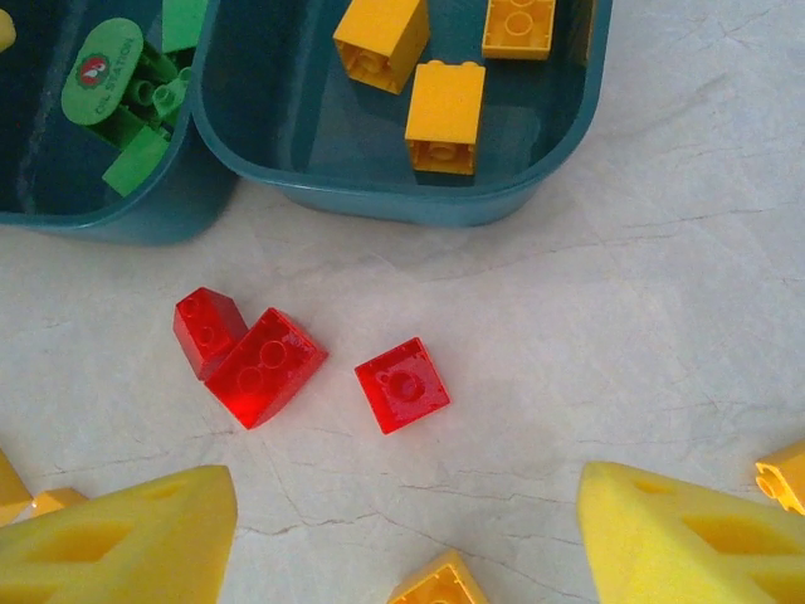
### If the yellow lego located at (448, 91) drifted to the left in the image and the yellow brick located at (781, 471) didn't move, would the two get closer horizontally?
no

### When the yellow brick located at (781, 471) is spotted before the yellow lego located at (448, 91) during a straight side-to-side glance across the photo, toward which side, right or left, is the glance moving?
left

